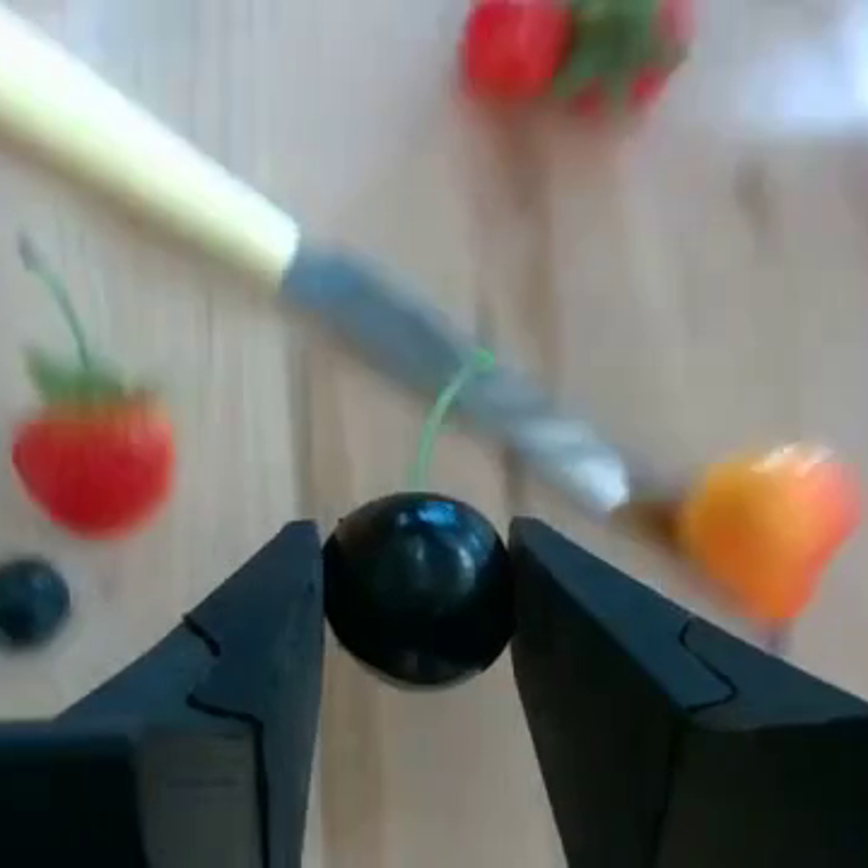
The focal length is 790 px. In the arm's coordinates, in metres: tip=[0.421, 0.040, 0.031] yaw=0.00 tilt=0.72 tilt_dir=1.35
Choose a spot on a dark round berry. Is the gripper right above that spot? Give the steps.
Dark round berry: at (415, 584)
Where the gripper would land: (427, 562)
Offset right in the picture: about -0.005 m
Offset up in the picture: about -0.005 m
Picture right, in the arm's axes = (cos(yaw), sin(yaw)) = (cos(0.00), sin(0.00)) = (1.000, 0.000)
Picture up, in the arm's axes = (-sin(yaw), cos(yaw)) = (0.000, 1.000)
Move = offset right * picture right + offset up * picture up = -0.005 * (1.000, 0.000) + (-0.005) * (0.000, 1.000) = (-0.005, -0.005) m
New position = tip + move = (0.421, 0.040) + (-0.005, -0.005) = (0.416, 0.035) m
Distance to move = sqrt((-0.005)^2 + (-0.005)^2) = 0.007 m
Lined up (within 0.02 m)? 0.007 < 0.02, so yes
